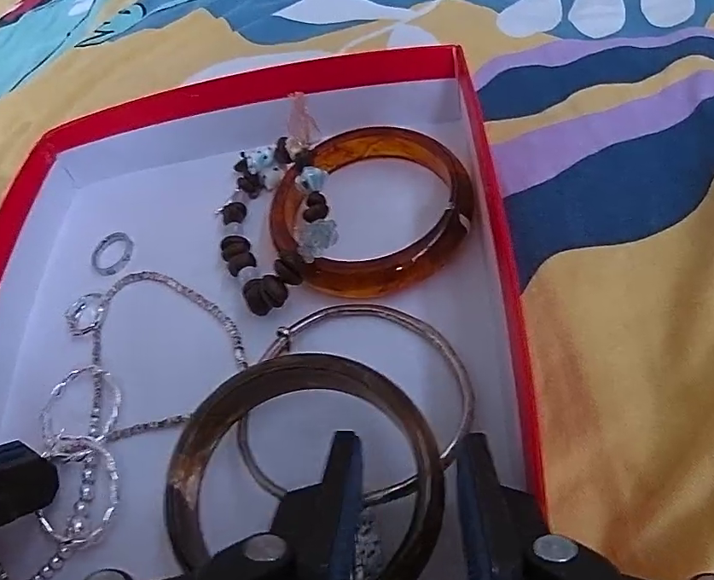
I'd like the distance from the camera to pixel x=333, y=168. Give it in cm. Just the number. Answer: 21.1
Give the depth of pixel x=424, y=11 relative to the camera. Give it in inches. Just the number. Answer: 10.8
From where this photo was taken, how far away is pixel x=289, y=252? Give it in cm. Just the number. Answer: 18.2
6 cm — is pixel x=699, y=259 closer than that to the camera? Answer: Nope
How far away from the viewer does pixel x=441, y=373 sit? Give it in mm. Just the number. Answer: 153
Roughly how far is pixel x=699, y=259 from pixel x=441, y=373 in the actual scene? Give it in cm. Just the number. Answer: 9.5
